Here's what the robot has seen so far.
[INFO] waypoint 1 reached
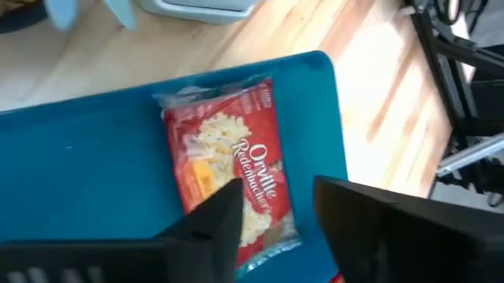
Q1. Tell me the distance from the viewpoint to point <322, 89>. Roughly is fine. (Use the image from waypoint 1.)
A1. 204 mm

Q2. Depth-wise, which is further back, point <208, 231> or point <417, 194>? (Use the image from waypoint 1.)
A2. point <417, 194>

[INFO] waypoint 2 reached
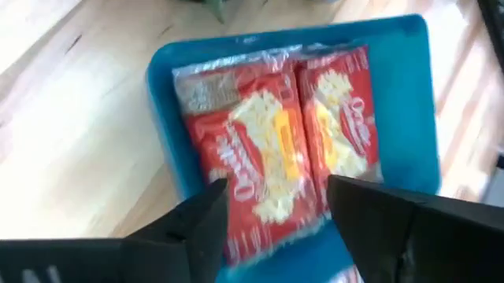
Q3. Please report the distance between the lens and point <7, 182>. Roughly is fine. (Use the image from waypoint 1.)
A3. 134 mm

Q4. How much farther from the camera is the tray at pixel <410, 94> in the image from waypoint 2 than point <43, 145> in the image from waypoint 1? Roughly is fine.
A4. 119 mm

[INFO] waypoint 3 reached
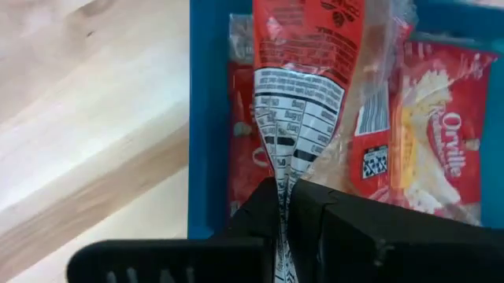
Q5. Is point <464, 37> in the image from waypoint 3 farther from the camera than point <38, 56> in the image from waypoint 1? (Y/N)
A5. Y

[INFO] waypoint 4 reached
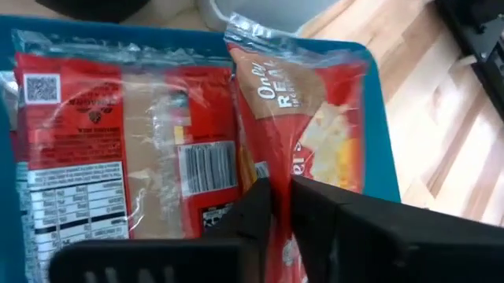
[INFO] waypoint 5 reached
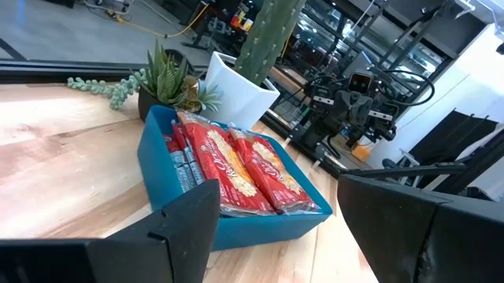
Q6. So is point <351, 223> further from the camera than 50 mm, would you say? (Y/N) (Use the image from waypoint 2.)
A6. Y

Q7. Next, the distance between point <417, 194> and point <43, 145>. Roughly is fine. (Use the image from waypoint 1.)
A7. 562 mm

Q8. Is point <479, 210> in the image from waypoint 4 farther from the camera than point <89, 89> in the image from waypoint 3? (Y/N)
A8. Y

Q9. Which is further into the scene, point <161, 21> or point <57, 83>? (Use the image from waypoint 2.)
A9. point <161, 21>

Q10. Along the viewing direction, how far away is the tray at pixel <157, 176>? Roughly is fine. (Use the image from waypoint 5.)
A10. 287 mm

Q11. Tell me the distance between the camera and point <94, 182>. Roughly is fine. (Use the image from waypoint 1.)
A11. 158 mm

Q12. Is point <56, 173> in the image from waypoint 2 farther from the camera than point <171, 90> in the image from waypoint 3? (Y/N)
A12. N

